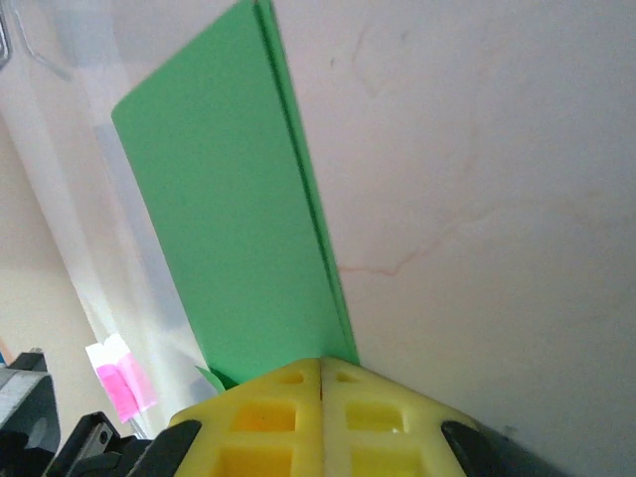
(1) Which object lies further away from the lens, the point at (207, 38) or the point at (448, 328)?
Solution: Of the point at (207, 38) and the point at (448, 328), the one sitting further away is the point at (207, 38).
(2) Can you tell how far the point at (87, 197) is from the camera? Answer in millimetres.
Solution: The depth of the point at (87, 197) is 267mm.
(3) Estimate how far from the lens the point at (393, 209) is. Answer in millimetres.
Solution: The point at (393, 209) lies at roughly 61mm from the camera.
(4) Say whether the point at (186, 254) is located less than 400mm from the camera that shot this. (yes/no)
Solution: yes
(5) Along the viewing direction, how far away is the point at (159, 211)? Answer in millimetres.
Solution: The distance between the lens and the point at (159, 211) is 153mm.
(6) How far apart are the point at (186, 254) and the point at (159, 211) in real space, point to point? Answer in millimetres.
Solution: In the real scene, the point at (186, 254) and the point at (159, 211) are separated by 23mm, point to point.
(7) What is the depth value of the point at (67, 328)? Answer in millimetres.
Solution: The z-distance from the camera to the point at (67, 328) is 670mm.
